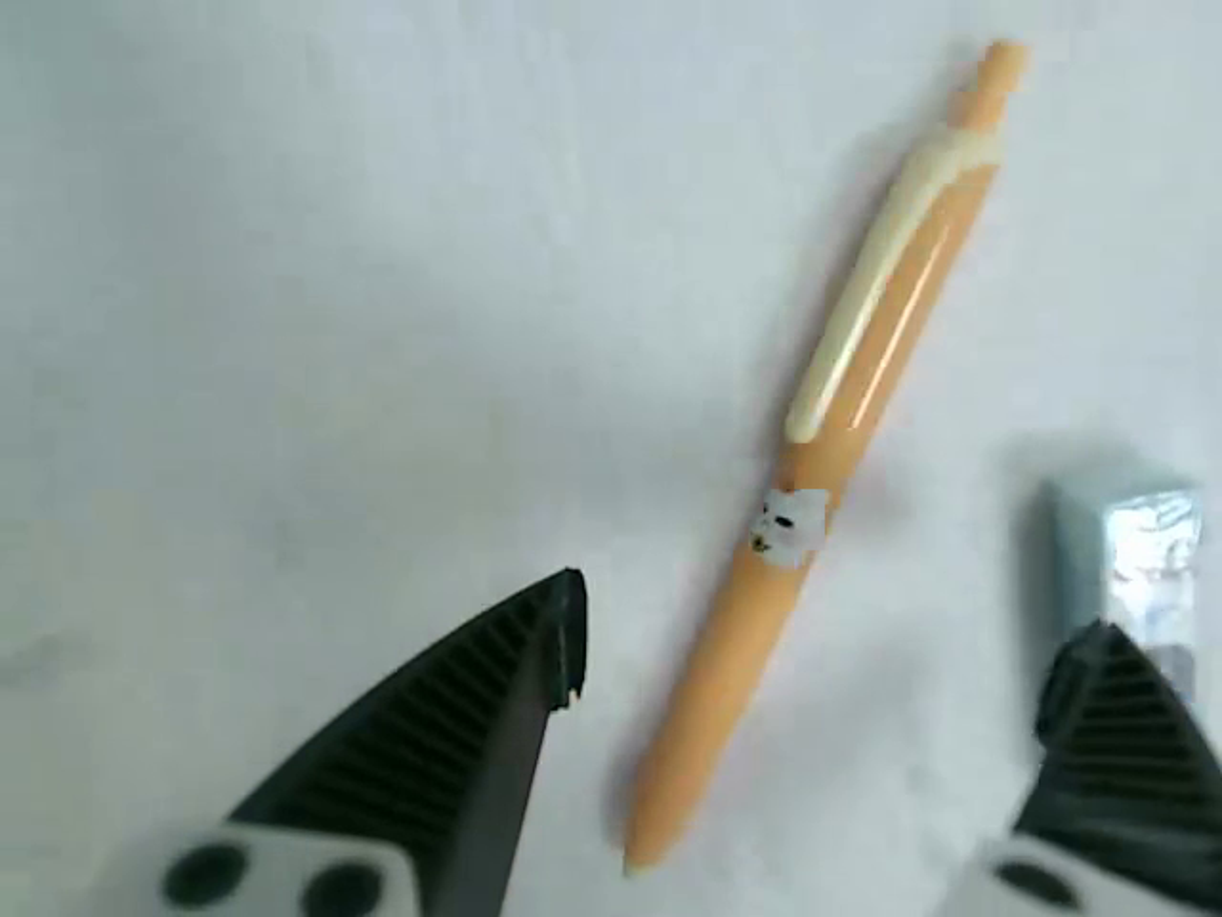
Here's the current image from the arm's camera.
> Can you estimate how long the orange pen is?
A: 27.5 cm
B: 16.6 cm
B
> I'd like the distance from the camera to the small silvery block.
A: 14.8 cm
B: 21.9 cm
A
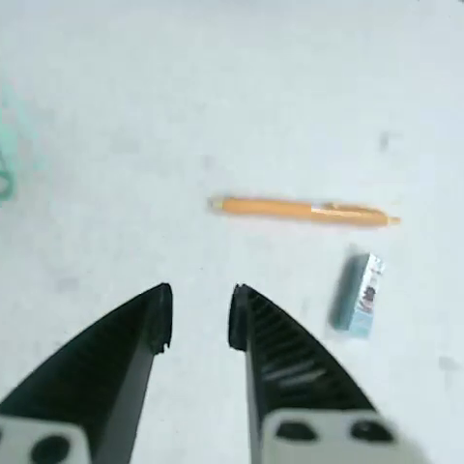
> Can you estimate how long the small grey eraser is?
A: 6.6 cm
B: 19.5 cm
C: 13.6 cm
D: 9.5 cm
A
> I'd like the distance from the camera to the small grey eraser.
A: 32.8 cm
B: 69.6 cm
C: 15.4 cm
A
